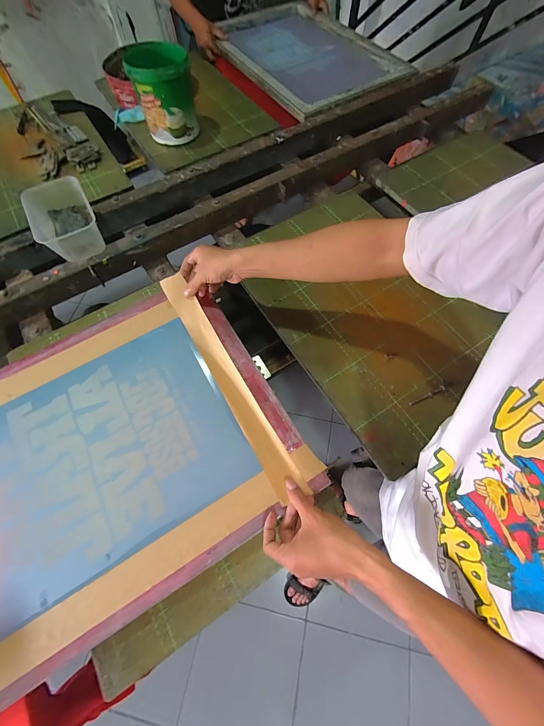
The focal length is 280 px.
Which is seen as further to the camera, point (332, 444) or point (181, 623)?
point (332, 444)

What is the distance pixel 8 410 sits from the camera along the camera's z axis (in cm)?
48.2

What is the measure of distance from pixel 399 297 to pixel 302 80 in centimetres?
89.7

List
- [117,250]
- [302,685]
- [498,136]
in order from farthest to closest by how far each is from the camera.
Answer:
[498,136], [302,685], [117,250]

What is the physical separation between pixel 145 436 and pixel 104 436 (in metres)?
0.068

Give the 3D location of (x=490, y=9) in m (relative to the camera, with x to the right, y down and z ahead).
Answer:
(0.938, -1.513, 1.195)

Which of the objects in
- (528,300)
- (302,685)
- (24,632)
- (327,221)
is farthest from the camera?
(302,685)

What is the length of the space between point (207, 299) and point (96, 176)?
1.805 ft

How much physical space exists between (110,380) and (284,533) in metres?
0.387

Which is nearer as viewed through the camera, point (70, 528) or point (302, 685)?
point (70, 528)

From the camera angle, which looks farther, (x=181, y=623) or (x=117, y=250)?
(x=117, y=250)

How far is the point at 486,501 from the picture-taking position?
0.873ft

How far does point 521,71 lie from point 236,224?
164.5 cm

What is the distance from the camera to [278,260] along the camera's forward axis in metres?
0.450

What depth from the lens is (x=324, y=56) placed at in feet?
3.283

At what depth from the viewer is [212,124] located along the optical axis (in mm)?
853

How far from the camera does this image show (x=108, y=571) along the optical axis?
38.9 cm

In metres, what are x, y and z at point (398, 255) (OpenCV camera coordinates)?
(0.177, -0.150, 0.388)

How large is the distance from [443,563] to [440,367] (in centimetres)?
33.7

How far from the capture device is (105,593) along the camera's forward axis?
37.8cm

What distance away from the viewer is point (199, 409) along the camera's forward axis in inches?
18.72

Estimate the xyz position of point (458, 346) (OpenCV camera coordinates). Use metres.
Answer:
(0.371, -0.032, 0.556)

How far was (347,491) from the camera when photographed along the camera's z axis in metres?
0.786
